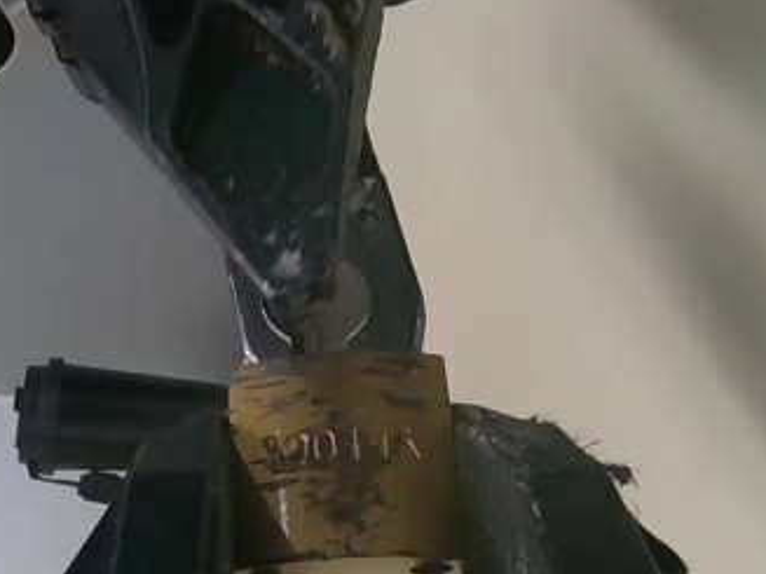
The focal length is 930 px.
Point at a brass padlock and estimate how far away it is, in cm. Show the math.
Position in the image: (343, 432)
Edges: (252, 474), (455, 464)
Apparent span = sqrt((455 - 252)^2 + (474 - 464)^2) = 203 px
True span ≈ 2.0 cm
Distance from the camera = focal length * true span / apparent span = 930 * 2.0 / 203 = 9.2 cm
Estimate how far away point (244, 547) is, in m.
0.089
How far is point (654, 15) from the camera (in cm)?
24.7
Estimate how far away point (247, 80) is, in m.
0.083
